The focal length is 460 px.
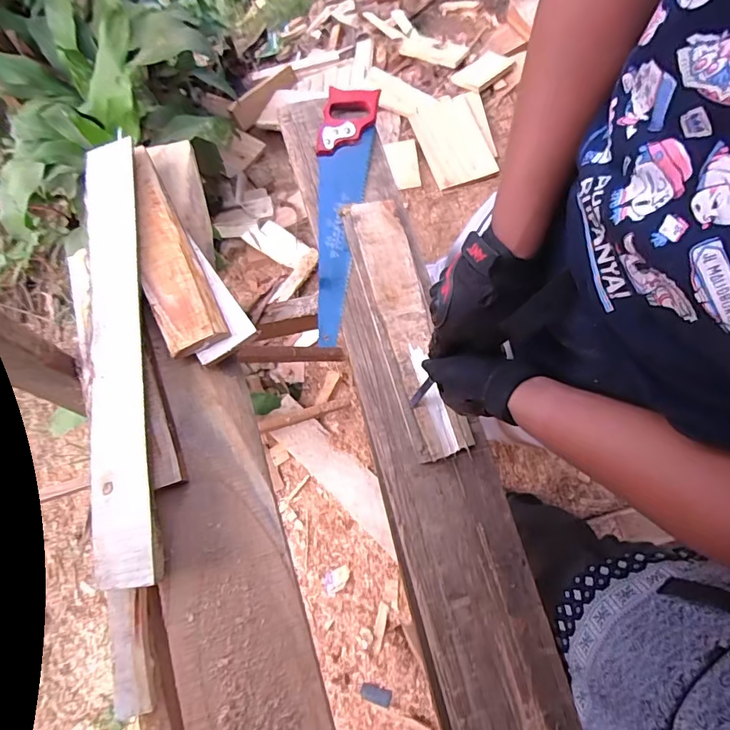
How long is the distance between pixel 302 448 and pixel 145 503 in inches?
31.93

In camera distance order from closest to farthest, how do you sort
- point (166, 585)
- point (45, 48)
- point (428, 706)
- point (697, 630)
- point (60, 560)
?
point (697, 630) → point (166, 585) → point (428, 706) → point (45, 48) → point (60, 560)

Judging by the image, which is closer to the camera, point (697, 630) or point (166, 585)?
point (697, 630)

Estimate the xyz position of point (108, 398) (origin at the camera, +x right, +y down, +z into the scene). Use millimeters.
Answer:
(-349, 46, 631)

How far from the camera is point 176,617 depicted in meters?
0.587

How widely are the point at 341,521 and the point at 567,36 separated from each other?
1.260m

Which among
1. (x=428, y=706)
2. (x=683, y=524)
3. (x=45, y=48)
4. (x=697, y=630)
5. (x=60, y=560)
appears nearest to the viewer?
(x=683, y=524)

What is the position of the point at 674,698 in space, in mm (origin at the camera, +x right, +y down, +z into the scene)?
(290, 313, 435)

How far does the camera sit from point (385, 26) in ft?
6.124

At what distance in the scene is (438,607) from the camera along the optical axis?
1.957 feet

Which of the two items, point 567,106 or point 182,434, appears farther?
point 182,434

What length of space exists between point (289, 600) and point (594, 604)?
37.8 centimetres

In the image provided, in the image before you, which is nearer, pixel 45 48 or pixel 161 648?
pixel 161 648

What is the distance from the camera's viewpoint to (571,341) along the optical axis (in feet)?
1.314

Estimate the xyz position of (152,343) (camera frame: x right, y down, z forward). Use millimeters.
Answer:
(-315, -31, 686)

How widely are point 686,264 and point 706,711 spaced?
0.390 metres

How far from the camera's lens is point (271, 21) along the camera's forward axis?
2.175 metres

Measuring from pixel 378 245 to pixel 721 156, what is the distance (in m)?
0.524

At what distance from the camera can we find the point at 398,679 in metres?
1.143

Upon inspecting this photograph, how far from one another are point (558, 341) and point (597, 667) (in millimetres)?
387

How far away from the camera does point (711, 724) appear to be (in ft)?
1.234

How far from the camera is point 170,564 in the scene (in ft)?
1.983

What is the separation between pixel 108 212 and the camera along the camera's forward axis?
2.376 feet
